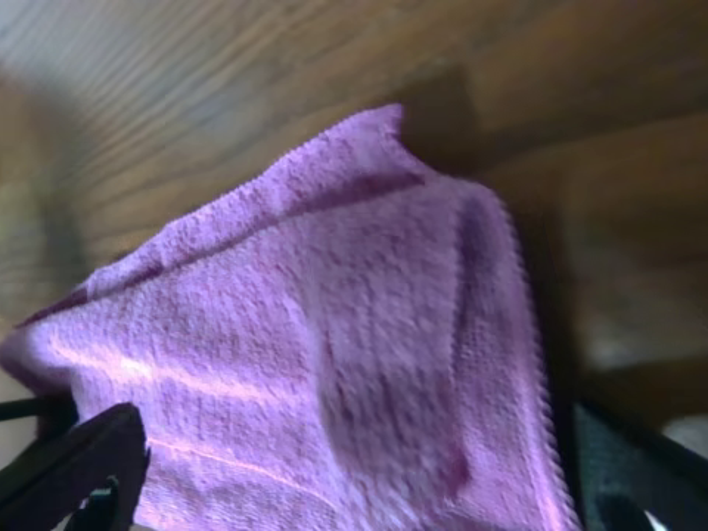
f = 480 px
**Tell me which of the surface at (410,164) and the surface at (52,174) is more distant from the lens. Tell me briefly.**
The surface at (52,174), I'd say.

**The surface at (456,449) — depth (centimeters)? Tell me briefly.**
Maybe 9.5 centimetres.

**What's the distance between the surface at (62,345) and the surface at (385,248) (centimeters)? Tell me briefly.**
18.3 centimetres or so.

**Which one is more distant from the lens: the surface at (385,248) or the surface at (62,345)? Answer in a sentence.**
It would be the surface at (62,345).

